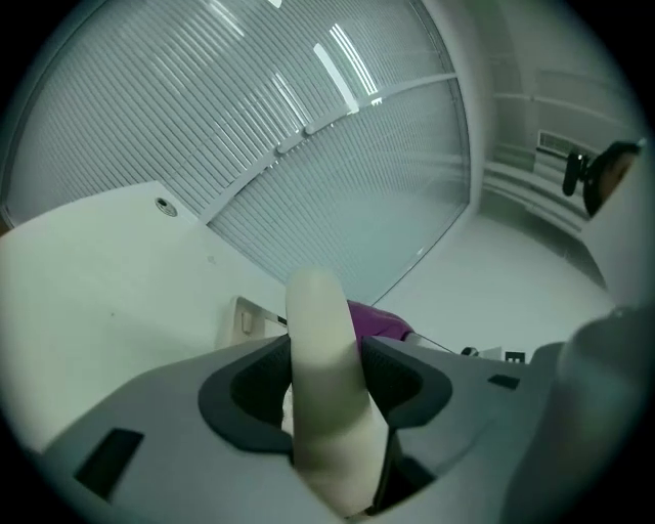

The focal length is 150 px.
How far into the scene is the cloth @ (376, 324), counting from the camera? 19.0cm or so.
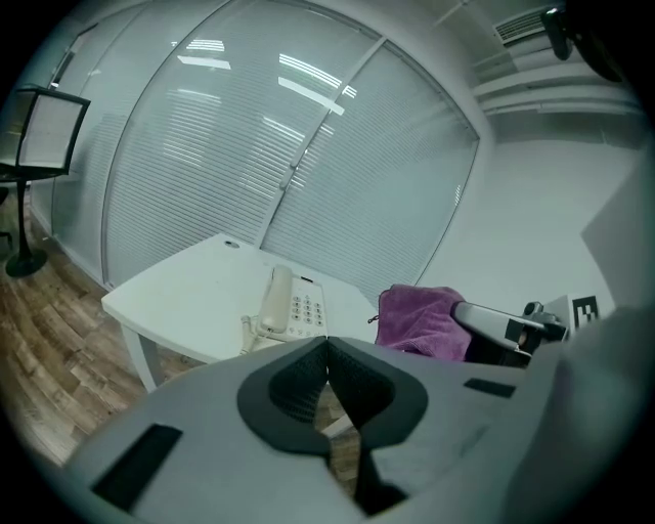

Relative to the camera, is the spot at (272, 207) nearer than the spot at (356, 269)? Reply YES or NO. YES
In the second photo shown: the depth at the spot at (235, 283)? 38.8cm.
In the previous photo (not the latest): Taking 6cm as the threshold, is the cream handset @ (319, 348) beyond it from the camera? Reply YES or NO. YES
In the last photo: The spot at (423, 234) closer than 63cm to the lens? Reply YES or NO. NO
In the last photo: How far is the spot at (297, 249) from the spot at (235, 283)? Roughly 44.0cm.
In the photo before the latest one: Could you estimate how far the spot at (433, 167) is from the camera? 74.0cm.
